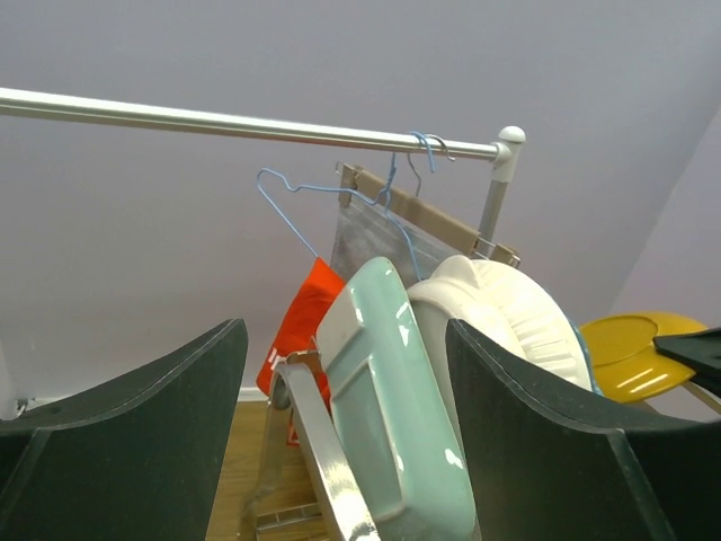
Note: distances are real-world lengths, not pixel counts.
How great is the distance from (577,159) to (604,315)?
42.8 centimetres

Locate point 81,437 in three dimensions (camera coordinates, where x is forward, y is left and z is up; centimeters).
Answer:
(6.5, 4.2, -2.4)

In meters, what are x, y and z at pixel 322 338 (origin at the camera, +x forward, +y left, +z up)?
(0.384, 0.036, -0.054)

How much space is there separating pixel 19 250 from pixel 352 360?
586 mm

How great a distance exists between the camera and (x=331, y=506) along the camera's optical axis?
0.784 ft

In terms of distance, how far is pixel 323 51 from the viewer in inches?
23.73

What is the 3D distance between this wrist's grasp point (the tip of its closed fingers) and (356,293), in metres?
0.19

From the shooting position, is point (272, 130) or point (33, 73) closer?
point (272, 130)

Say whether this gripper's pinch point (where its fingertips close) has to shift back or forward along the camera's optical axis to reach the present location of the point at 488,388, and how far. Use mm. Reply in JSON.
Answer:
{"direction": "back", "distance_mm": 46}

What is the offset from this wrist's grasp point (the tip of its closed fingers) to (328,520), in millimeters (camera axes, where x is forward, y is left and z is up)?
(94, 13, -117)

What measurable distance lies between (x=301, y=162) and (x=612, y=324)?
0.48 metres

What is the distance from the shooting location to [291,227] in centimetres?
72.5

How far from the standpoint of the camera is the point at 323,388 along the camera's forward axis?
387mm

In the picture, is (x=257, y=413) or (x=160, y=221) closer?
(x=160, y=221)

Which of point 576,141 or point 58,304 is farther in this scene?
point 576,141

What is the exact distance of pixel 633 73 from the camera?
0.74 meters

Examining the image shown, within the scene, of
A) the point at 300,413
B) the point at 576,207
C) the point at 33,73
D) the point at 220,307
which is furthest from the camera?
the point at 576,207

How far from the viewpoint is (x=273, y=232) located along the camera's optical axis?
724mm

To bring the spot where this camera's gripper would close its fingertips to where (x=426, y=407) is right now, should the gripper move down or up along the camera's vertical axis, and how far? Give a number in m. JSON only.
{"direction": "down", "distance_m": 0.065}

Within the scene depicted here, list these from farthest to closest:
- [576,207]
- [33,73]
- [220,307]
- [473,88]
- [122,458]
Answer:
[576,207] → [220,307] → [473,88] → [33,73] → [122,458]

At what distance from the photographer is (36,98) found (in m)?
0.32

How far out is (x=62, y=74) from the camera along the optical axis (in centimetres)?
53.8

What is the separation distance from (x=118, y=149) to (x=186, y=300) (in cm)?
26.2

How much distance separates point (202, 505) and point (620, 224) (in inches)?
39.29

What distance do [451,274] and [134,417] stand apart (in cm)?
26.2

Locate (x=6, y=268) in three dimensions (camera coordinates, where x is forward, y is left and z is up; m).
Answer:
(0.643, 0.527, 0.011)

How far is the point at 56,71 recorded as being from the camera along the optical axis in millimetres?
536
